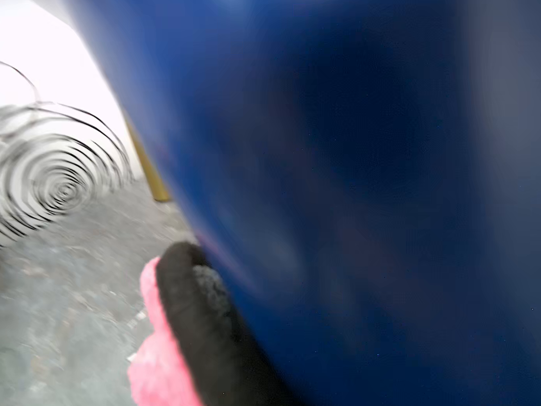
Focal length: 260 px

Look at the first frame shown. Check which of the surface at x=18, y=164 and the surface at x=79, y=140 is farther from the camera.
The surface at x=79, y=140 is the farther one.
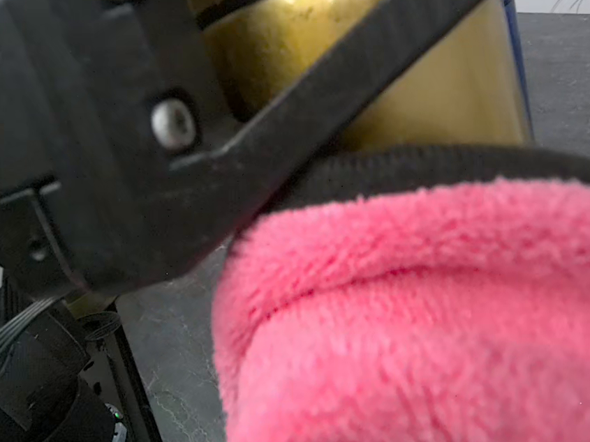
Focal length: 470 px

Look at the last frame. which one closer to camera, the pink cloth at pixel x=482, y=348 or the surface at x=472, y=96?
The pink cloth at pixel x=482, y=348, it seems.
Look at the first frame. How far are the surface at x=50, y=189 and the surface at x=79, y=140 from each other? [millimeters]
approx 114 millimetres
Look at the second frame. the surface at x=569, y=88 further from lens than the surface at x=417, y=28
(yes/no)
yes
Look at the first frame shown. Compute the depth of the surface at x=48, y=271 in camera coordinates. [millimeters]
336 millimetres.
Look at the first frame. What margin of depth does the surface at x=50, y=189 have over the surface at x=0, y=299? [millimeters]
About 175 millimetres further away.
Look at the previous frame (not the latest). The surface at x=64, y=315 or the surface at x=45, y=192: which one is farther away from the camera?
That's the surface at x=45, y=192.
